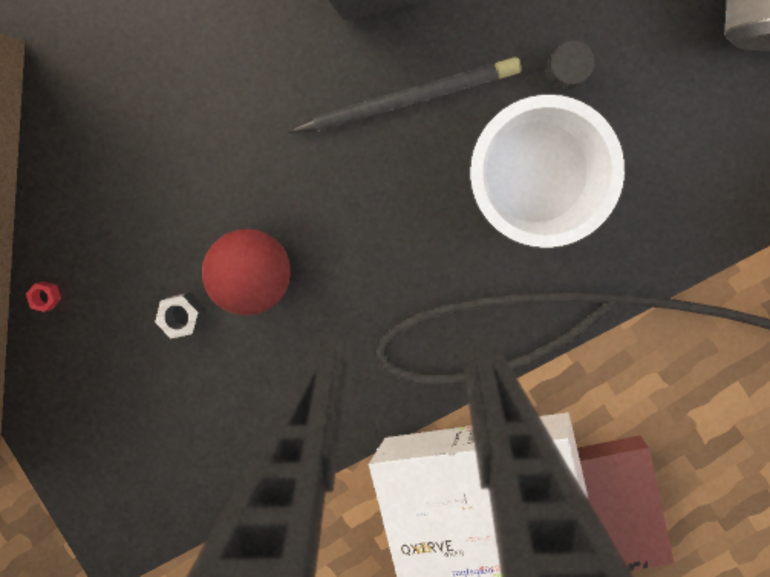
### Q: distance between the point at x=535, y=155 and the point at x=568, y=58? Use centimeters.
4.6

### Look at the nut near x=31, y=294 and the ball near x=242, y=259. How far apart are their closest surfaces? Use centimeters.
8.5

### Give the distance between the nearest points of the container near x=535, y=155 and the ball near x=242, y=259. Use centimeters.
9.1

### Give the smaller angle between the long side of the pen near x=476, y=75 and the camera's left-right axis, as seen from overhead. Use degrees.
16

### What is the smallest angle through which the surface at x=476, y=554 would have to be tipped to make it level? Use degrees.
10

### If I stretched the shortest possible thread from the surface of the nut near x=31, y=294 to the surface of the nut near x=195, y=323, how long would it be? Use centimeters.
5.4

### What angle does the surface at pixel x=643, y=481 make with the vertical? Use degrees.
90

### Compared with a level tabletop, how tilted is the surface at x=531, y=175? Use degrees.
0

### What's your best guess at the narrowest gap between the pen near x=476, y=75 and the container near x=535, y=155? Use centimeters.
1.8

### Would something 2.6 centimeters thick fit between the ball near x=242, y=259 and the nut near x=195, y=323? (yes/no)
no

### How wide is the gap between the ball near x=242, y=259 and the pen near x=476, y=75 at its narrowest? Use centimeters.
4.9

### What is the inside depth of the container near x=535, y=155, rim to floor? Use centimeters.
3.6

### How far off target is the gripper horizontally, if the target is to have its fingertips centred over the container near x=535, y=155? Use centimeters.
5.8

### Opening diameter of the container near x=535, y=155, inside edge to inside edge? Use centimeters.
5.3

